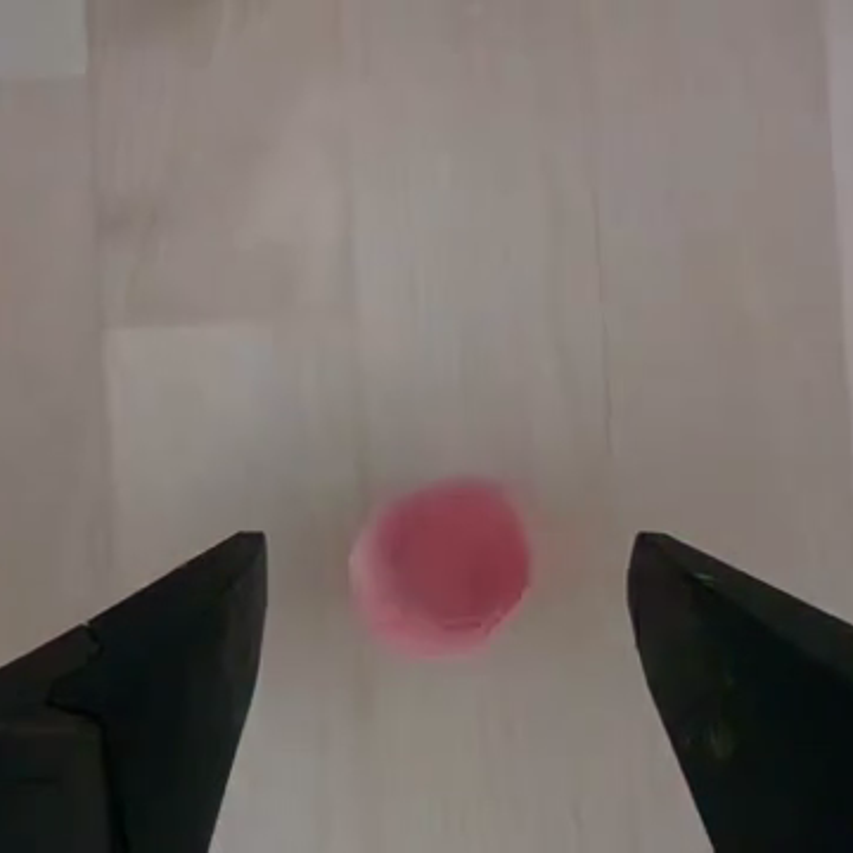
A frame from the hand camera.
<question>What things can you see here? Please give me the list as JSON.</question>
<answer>["round pinkish-red object", "left dark gripper finger", "right dark gripper finger", "pale wood-look surface"]</answer>
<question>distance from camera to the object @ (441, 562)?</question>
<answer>Approx. 5.6 in.</answer>
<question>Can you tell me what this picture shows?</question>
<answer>A round pinkish-red object sits on a pale wood-look surface between two dark gripper fingers.</answer>
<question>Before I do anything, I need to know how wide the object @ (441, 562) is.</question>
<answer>Approx. 1.3 in.</answer>
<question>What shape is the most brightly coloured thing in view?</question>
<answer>It looks round from this angle.</answer>
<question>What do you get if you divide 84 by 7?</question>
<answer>84 divided by 7 is 12.</answer>
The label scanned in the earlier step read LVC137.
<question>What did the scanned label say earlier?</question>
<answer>The scanned label read LVC137.</answer>
